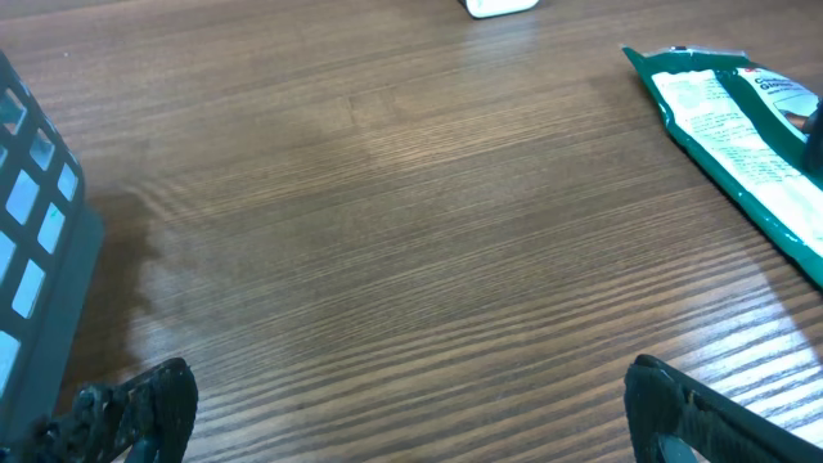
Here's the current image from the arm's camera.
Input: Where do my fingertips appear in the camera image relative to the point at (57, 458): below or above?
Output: Above.
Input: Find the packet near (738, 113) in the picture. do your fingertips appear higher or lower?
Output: Lower.
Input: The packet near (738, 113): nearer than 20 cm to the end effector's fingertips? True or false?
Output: False.
